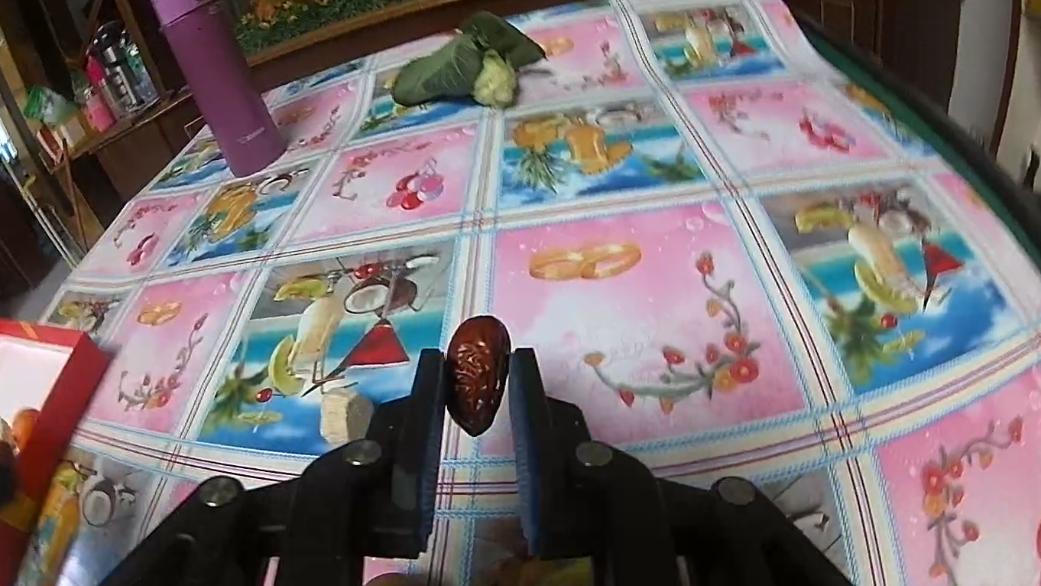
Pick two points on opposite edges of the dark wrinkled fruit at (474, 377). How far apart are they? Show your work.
Actual size ≈ 3.1 cm
Edge pixels: (466, 431), (484, 316)
Size in the image = √((484 − 466)² + (431 − 316)²) = 116 px
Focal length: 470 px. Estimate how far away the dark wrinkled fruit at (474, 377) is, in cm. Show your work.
Distance = focal length × actual size ÷ size in the image = 470 × 3.1 ÷ 116 = 12.6 cm
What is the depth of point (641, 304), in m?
0.185
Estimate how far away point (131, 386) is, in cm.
22.1
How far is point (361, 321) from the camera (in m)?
0.219
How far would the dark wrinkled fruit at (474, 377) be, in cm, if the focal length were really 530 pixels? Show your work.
Distance = focal length × actual size ÷ size in the image = 530 × 3.1 ÷ 116 = 14.2 cm
